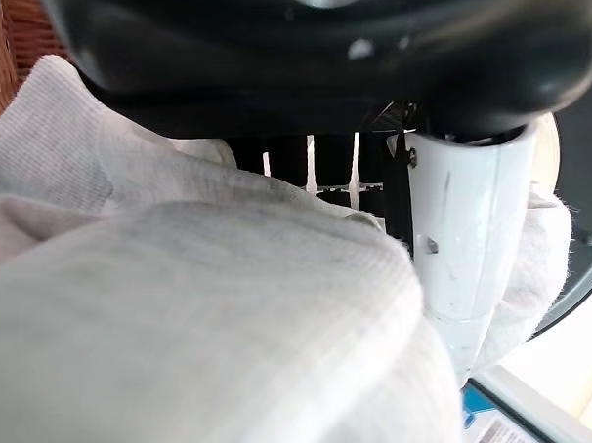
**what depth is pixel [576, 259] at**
8.5 in

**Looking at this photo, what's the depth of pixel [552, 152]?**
9.1 in

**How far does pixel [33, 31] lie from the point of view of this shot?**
8.0 in

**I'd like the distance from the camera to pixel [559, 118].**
9.2 in

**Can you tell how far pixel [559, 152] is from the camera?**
9.0 in

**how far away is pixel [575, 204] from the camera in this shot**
8.7 in

